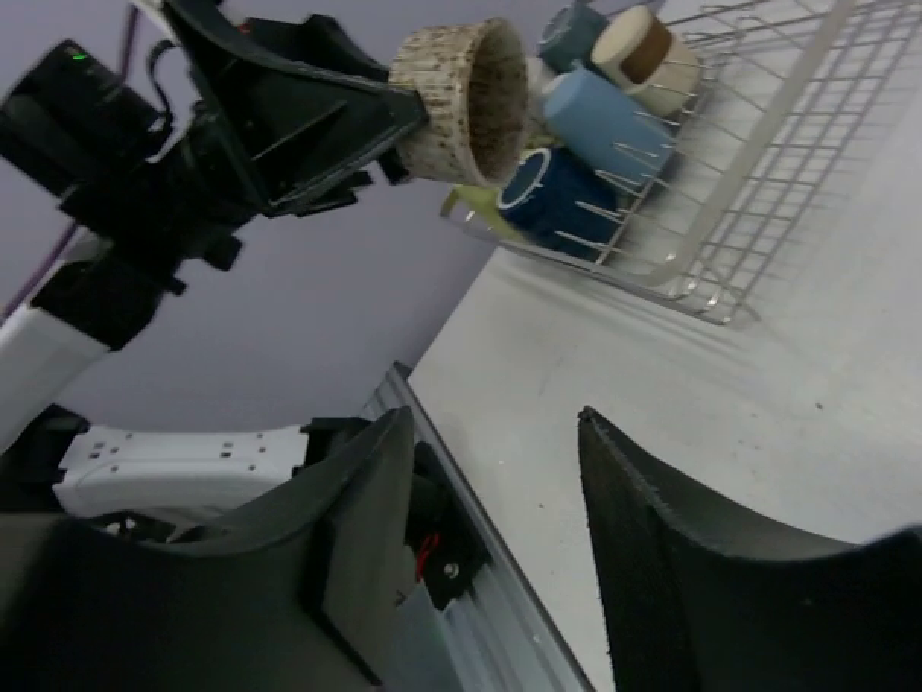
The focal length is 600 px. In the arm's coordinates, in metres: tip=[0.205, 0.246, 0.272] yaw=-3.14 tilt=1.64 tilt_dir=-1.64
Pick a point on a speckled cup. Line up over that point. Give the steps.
Speckled cup: at (467, 75)
Spot straight below the gripper: (909, 649)
Gap right in the picture ≈ 0.015 m (measured parallel to the ground, though from here the point appears left of the landing spot)
Gap up in the picture ≈ 0.135 m
Picture right, in the arm's axes = (cos(yaw), sin(yaw)) = (cos(-3.14), sin(-3.14)) = (-1.000, -0.002)
Picture up, in the arm's axes = (-sin(yaw), cos(yaw)) = (0.002, -1.000)
Move = gap right · picture right + gap up · picture up = 0.015 · (-1.000, -0.002) + 0.135 · (0.002, -1.000) = (-0.015, -0.135) m
Goal = tip + move = (0.205, 0.246) + (-0.015, -0.135) = (0.190, 0.111) m
Length of the move = √((-0.015)² + (-0.135)²) = 0.136 m
Lined up before moving (within 0.02 m)? 0.136 ≥ 0.02, so no
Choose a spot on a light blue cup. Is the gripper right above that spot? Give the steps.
Light blue cup: at (589, 114)
Spot straight below the gripper: (909, 649)
Gap right in the picture ≈ -0.028 m
Gap up in the picture ≈ 0.417 m
Picture right, in the arm's axes = (cos(yaw), sin(yaw)) = (cos(-3.14), sin(-3.14)) = (-1.000, -0.002)
Picture up, in the arm's axes = (-sin(yaw), cos(yaw)) = (0.002, -1.000)
Move = gap right · picture right + gap up · picture up = -0.028 · (-1.000, -0.002) + 0.417 · (0.002, -1.000) = (0.029, -0.417) m
Goal = tip + move = (0.205, 0.246) + (0.029, -0.417) = (0.234, -0.171) m
Length of the move = √(0.029² + (-0.417)²) = 0.418 m
Lined up (within 0.02 m)? 0.418 ≥ 0.02, so no
